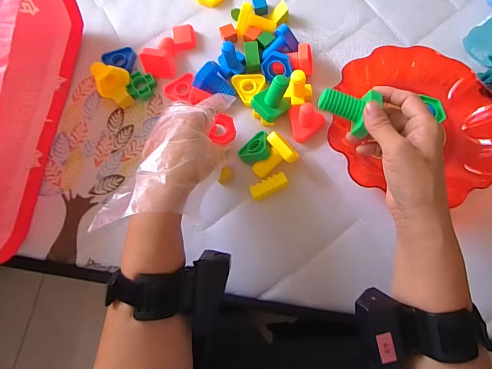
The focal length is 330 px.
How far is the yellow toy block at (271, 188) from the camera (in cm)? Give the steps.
Edge pixels: (251, 195), (286, 176)
Actual size ≈ 5.2 cm
Apparent size = √((286 - 251)² + (195 - 176)²) = 40 px
Depth = focal length · actual size / apparent size = 330 · 5.2 / 40 = 42.9 cm
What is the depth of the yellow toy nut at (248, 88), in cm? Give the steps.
Edge pixels: (231, 83), (266, 83)
Actual size ≈ 5.0 cm
Apparent size = 266 - 231 = 35 px
Depth = focal length · actual size / apparent size = 330 · 5.0 / 35 = 47.1 cm
